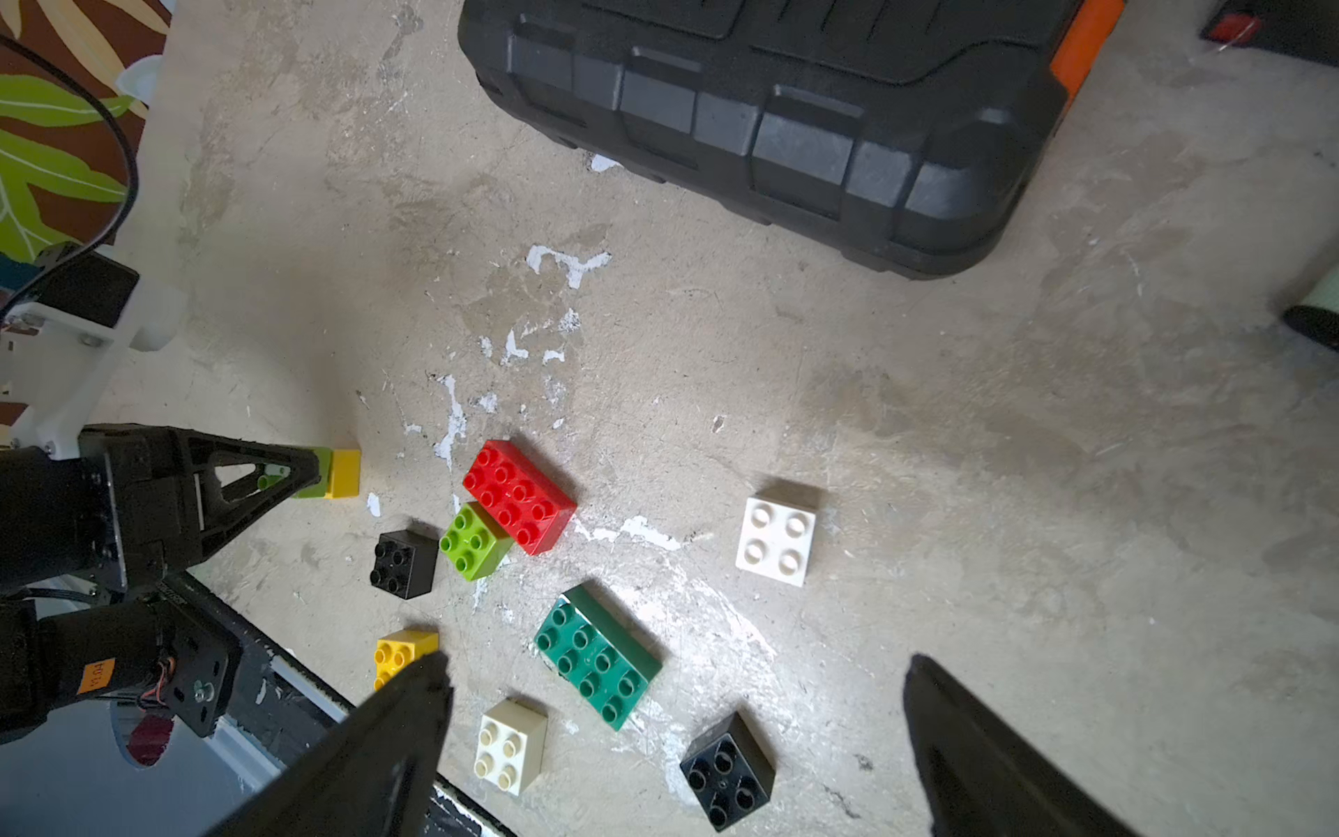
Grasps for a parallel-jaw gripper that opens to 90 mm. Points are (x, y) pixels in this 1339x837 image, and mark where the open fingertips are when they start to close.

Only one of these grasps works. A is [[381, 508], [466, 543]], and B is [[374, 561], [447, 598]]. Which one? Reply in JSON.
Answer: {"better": "B", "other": "slips"}

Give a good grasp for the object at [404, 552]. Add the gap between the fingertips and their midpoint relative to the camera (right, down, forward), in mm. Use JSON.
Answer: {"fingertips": [[372, 543], [455, 581]], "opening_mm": 77, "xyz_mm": [-168, 89, 311]}

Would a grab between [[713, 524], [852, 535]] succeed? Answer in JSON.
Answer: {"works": true}

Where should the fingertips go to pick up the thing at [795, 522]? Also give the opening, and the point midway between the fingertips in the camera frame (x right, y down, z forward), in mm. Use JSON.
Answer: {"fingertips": [[726, 521], [835, 551]], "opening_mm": 54, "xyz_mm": [56, 55, 232]}

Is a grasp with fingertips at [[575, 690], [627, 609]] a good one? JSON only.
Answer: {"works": true}

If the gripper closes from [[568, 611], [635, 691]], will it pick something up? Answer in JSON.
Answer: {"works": false, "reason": "too_narrow"}

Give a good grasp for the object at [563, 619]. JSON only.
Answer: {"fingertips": [[547, 593], [657, 718]]}

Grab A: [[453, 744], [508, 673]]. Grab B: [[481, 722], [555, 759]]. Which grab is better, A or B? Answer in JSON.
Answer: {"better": "B", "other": "slips"}

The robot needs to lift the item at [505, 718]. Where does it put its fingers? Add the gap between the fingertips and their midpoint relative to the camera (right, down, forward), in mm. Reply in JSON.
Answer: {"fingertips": [[464, 714], [575, 760]], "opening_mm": 78, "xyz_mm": [-87, 174, 274]}

